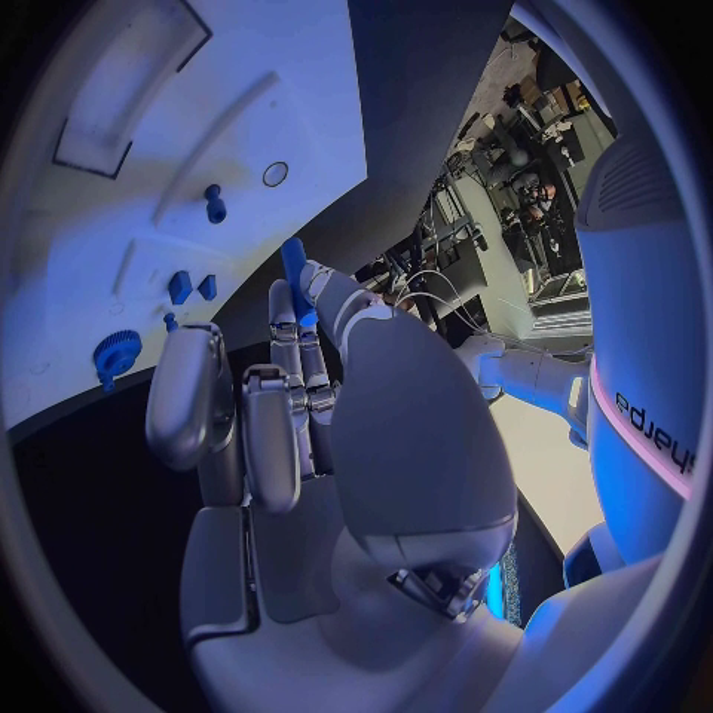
The z-distance from the camera to point (373, 229) is 15.1 in.
Point (220, 177) lies at roughly 3.8 in from the camera.
The depth of point (238, 315) is 13.5 in.
The distance from the camera to point (373, 199) comes out to 10.7 in.
